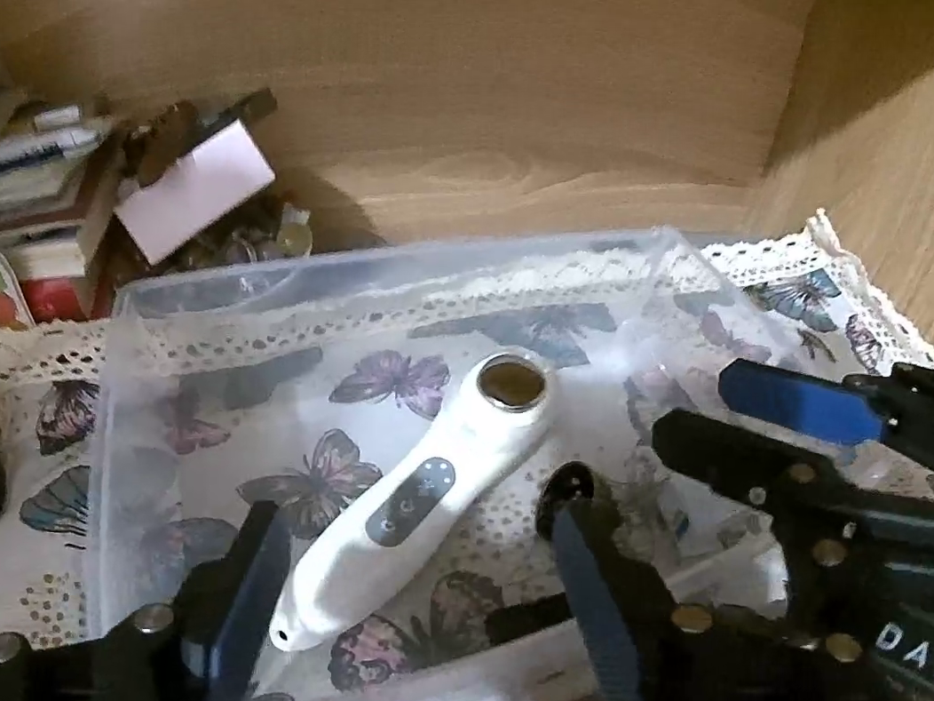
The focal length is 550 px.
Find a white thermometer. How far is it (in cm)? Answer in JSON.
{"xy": [500, 414], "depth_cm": 20.2}
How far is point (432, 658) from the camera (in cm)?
16.6
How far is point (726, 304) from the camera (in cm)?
22.0
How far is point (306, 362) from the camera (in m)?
0.26
